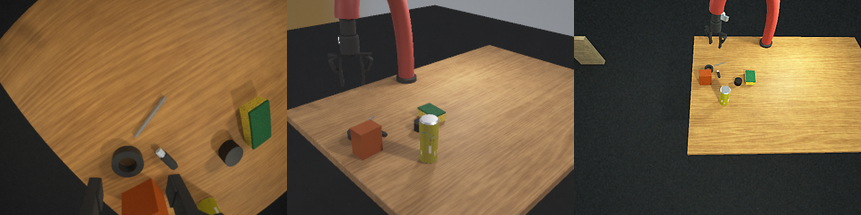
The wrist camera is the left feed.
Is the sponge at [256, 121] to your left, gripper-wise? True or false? False.
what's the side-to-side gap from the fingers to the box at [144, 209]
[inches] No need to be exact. From here, 1 in to the right.
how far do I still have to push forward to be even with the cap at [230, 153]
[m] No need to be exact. Approximately 0.12 m.
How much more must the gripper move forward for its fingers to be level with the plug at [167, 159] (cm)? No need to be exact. Approx. 13 cm.
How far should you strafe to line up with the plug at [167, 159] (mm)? 71 mm to the right.
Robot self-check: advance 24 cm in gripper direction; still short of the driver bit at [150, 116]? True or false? False.
